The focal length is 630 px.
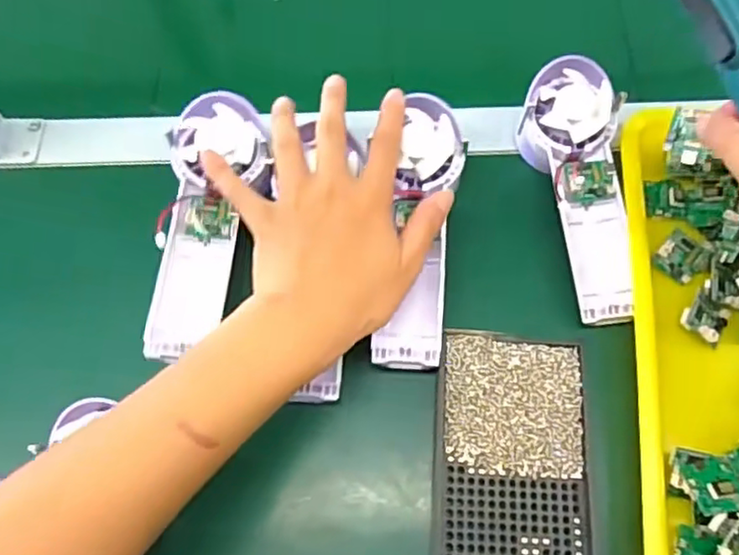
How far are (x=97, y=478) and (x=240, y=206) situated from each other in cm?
18.5

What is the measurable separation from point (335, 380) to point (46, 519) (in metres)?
0.169

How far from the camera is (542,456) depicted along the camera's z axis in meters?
0.361

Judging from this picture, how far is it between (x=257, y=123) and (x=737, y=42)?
0.287 m

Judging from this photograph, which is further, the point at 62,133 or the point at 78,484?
the point at 62,133

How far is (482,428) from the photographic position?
367 mm

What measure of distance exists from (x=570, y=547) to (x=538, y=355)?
107 mm

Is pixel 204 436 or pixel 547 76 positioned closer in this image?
pixel 204 436

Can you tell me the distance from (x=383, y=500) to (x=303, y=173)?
0.660 feet

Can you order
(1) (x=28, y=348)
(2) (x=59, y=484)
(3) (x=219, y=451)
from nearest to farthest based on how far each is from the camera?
(2) (x=59, y=484) < (3) (x=219, y=451) < (1) (x=28, y=348)

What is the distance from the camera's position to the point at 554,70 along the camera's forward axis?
1.387ft

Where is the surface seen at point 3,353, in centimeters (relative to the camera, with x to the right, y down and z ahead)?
(-37.0, 7.7, 64.9)

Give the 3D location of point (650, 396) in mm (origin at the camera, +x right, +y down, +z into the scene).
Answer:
(164, 70, 364)

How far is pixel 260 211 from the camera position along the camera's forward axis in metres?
0.382

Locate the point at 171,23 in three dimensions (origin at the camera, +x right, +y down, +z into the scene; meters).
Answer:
(-0.304, -0.391, 0.975)

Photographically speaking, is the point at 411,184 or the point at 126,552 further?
the point at 411,184

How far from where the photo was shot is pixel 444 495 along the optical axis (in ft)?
1.175

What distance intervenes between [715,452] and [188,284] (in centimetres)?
33.4

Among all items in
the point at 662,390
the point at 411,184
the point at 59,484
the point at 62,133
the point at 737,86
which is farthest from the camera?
the point at 62,133

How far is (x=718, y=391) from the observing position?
381 millimetres

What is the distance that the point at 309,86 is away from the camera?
107.0 centimetres

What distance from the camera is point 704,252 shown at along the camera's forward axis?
40.6 centimetres

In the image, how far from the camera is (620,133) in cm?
42.5
